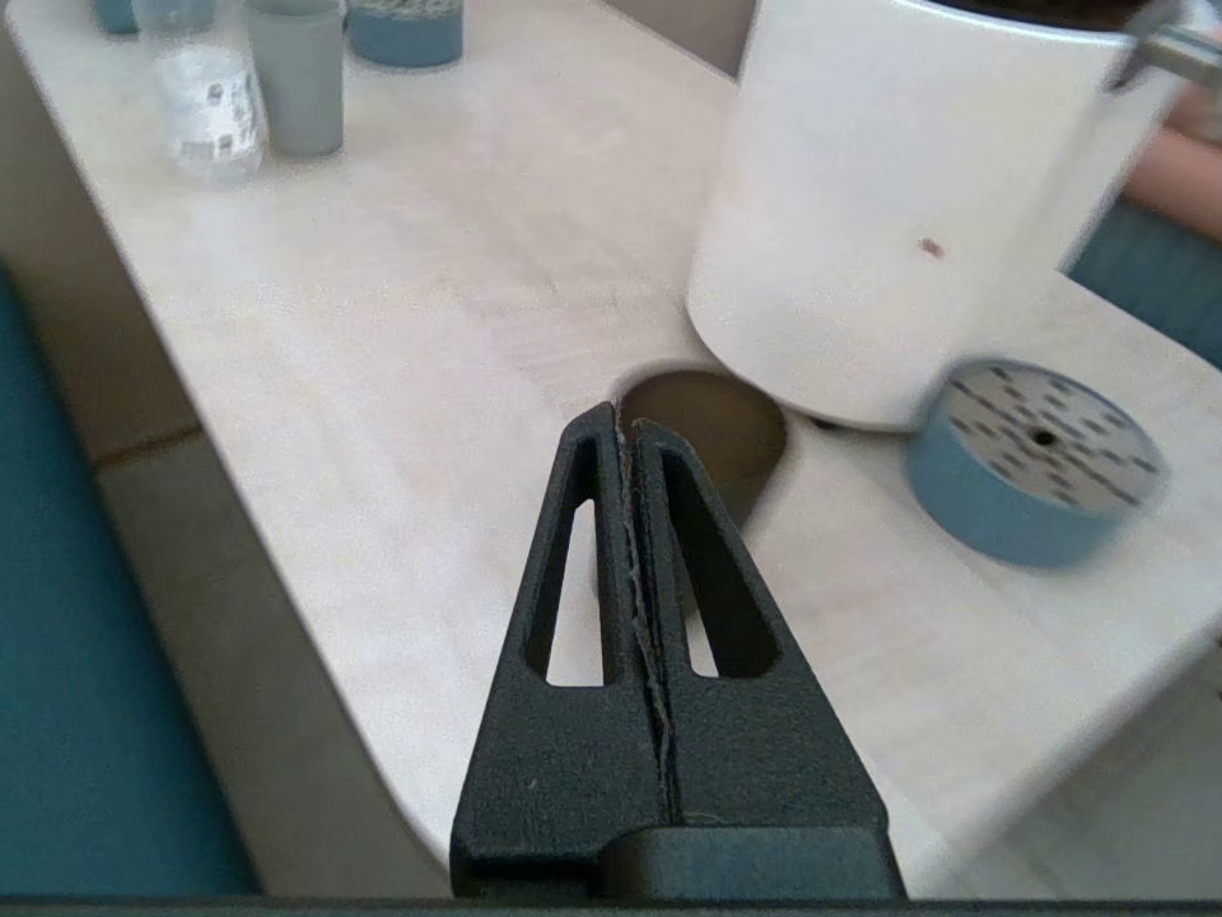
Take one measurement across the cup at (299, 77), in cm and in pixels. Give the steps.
Real size: about 6.7 cm
Edges: (258, 78), (341, 77)
Size in pixels = sqrt((341 - 258)^2 + (78 - 77)^2) = 83 px
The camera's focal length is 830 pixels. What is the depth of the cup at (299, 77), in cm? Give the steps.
Depth = focal length * real size / size in pixels = 830 * 6.7 / 83 = 67.0 cm
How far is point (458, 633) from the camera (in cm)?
40.2
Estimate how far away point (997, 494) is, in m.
0.44
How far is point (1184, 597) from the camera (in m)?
0.47
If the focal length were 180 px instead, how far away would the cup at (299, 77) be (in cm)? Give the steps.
Depth = focal length * real size / size in pixels = 180 * 6.7 / 83 = 14.5 cm
